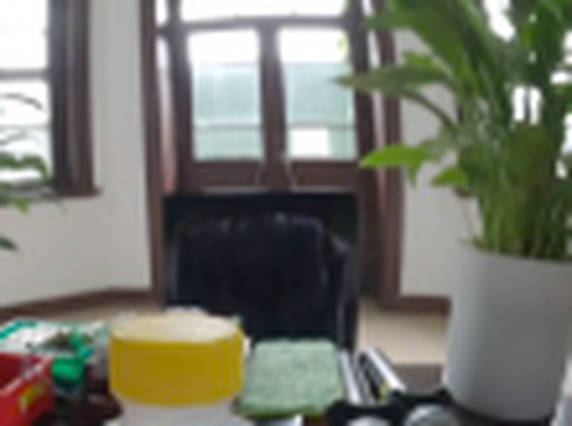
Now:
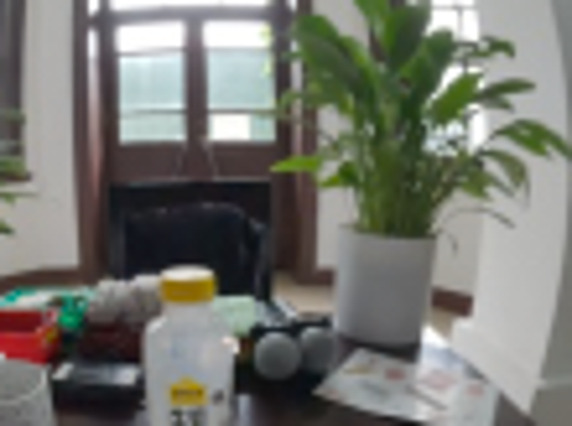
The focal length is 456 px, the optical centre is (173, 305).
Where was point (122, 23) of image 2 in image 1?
[192, 33]
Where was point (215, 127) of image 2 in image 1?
[294, 142]
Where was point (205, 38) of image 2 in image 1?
[279, 49]
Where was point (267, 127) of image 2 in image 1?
[347, 141]
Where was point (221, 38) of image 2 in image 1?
[296, 49]
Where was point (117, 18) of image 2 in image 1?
[187, 28]
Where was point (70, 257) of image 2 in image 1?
[141, 277]
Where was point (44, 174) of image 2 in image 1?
[113, 189]
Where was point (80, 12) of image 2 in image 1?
[148, 22]
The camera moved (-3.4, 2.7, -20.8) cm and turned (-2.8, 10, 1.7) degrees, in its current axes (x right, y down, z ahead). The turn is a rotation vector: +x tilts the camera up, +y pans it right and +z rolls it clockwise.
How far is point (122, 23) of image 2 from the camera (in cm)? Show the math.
In image 1: (192, 33)
Lens distortion: too large to triangulate
Depth ≈ 321.2 cm
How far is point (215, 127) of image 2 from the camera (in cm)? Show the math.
In image 1: (294, 142)
Lens distortion: too large to triangulate
Depth ≈ 346.0 cm
